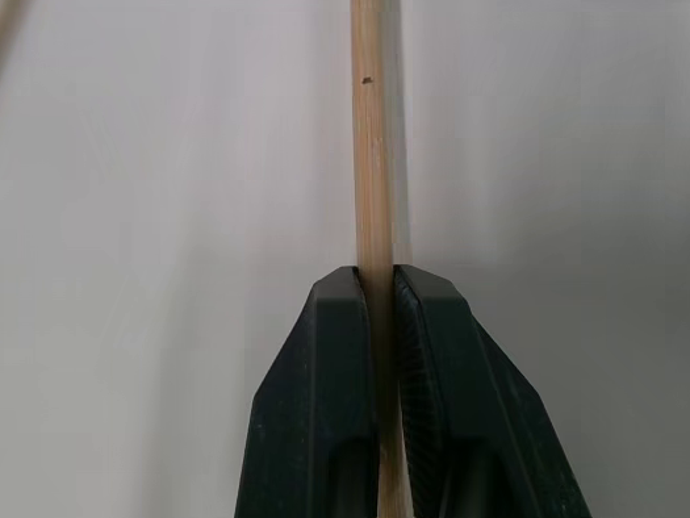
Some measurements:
How far does the spot at pixel column 664, row 55 sit from the wooden chopsticks at column 368, row 97? Report lengths in millimetres. No need to be exact. Return JSON.

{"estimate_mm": 79}

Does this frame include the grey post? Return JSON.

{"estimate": false}

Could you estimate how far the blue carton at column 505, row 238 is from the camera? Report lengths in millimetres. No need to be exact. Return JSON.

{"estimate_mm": null}

